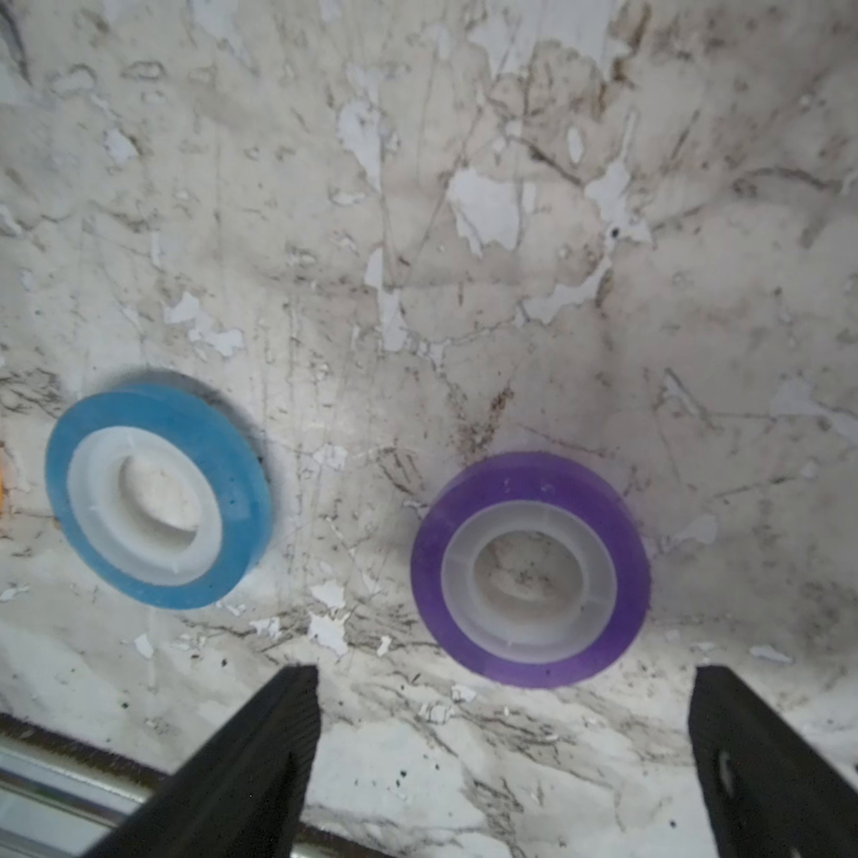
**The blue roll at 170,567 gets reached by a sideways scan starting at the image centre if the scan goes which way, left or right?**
left

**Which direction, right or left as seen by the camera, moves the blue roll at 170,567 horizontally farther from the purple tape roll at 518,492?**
left

